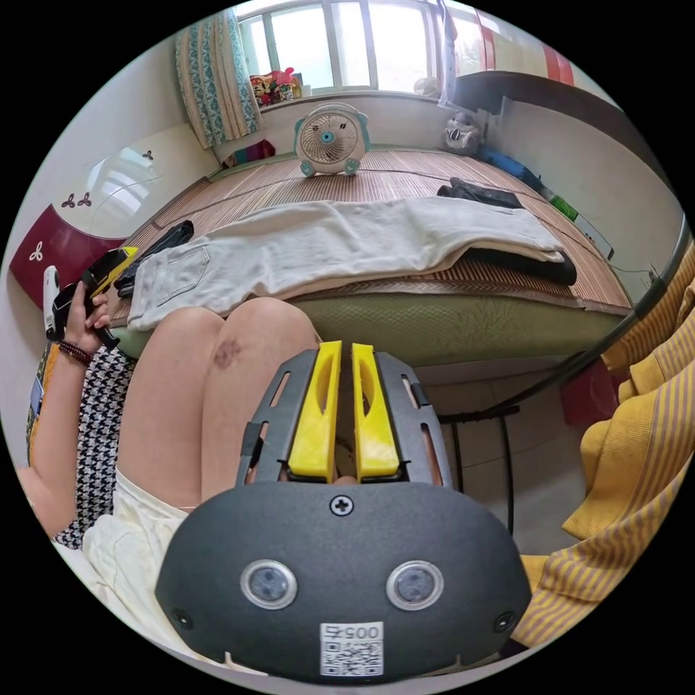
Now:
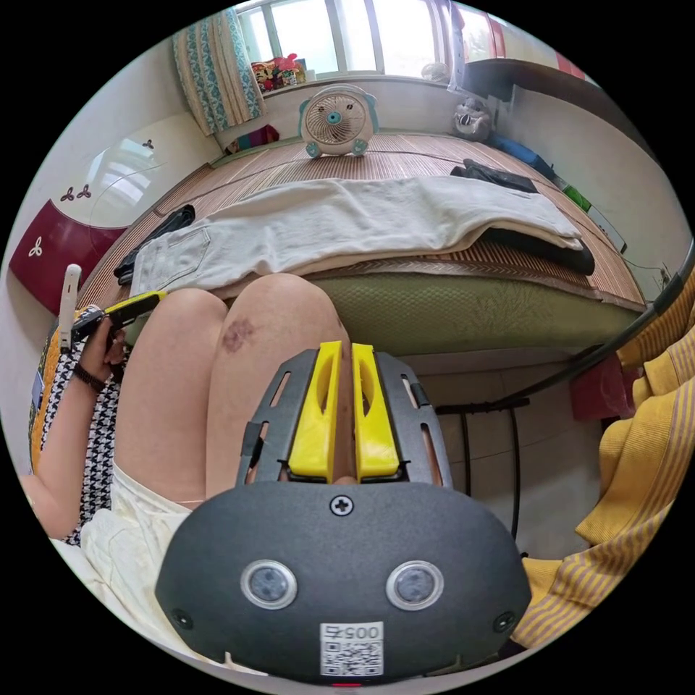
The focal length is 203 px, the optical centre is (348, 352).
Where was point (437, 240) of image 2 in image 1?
[421, 261]
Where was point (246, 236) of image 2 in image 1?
[244, 255]
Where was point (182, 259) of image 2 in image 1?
[182, 276]
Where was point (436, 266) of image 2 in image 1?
[420, 286]
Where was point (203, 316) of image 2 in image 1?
[205, 333]
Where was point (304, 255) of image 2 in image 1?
[298, 277]
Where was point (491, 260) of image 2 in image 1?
[472, 278]
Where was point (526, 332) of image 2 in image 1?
[508, 344]
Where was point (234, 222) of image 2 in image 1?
[232, 241]
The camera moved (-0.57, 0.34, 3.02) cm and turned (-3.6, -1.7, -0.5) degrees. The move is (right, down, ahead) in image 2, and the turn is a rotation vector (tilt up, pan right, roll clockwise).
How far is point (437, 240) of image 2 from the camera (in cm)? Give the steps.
In image 1: (421, 261)
Lens distortion: too large to triangulate
Depth ≈ 31.6 cm
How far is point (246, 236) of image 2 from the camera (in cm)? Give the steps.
In image 1: (244, 255)
Lens distortion: too large to triangulate
Depth ≈ 40.1 cm
